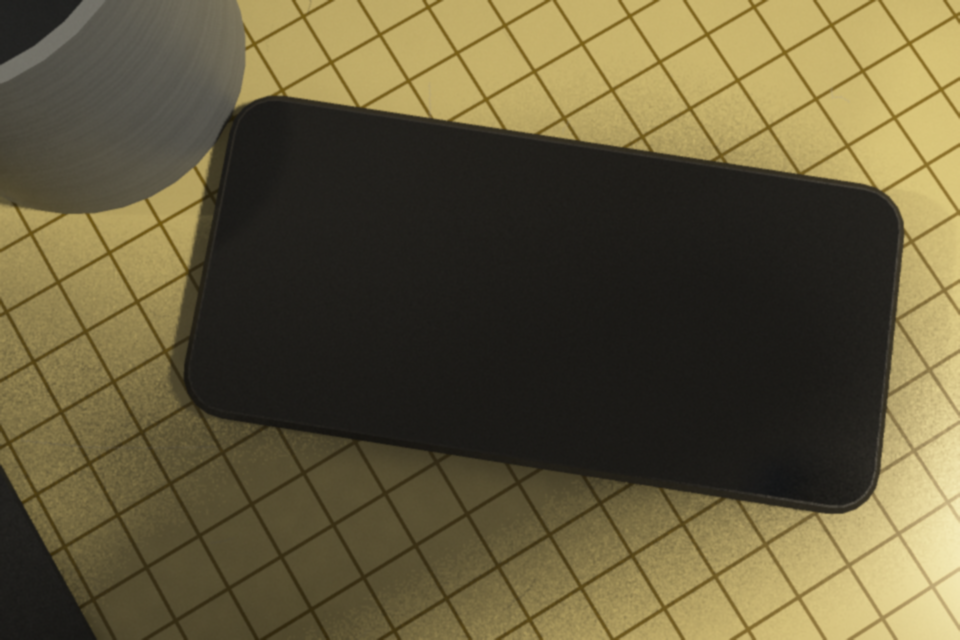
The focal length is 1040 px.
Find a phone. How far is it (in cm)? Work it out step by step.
Location: (549, 304)
Opposite edges: (207, 248), (891, 356)
Size in pixels = sqrt((891 - 207)**2 + (356 - 248)**2) = 692 px
Physical size ~ 15.7 cm
Depth = focal length * physical size / size in pixels = 1040 * 15.7 / 692 = 23.6 cm
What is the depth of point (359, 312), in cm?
23.5
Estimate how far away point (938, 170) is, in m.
0.25
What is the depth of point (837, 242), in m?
0.24
